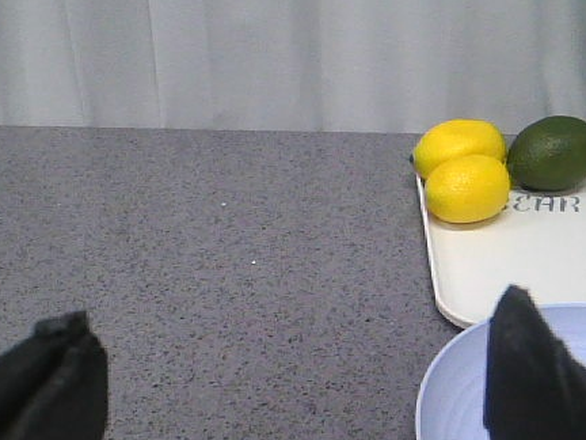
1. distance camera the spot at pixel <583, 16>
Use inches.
27.0
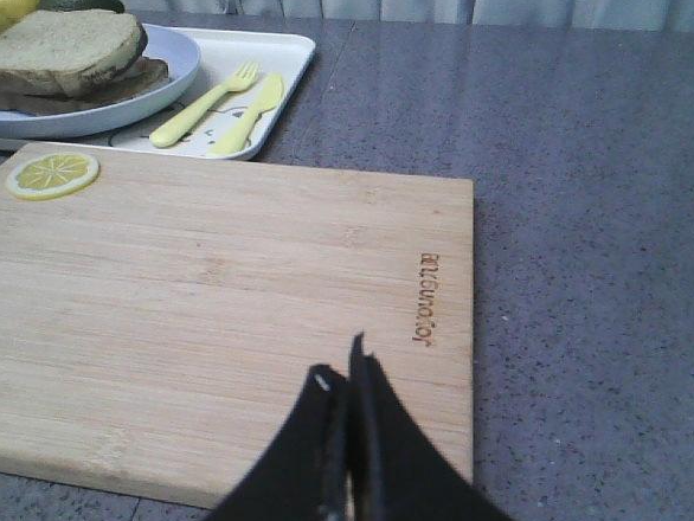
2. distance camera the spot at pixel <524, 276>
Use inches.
13.5
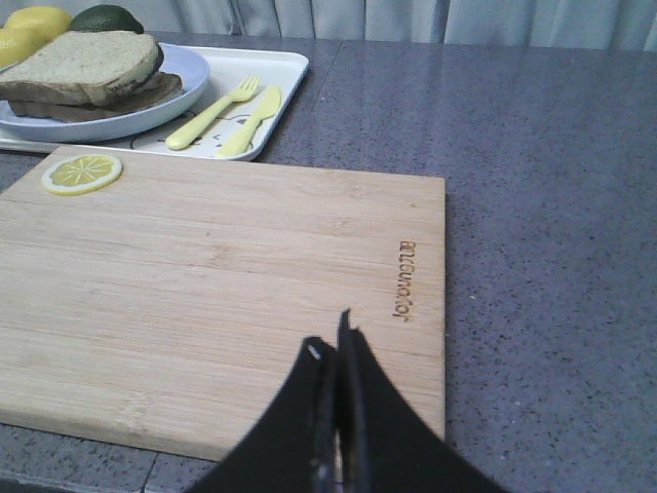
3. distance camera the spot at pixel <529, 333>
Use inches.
11.5
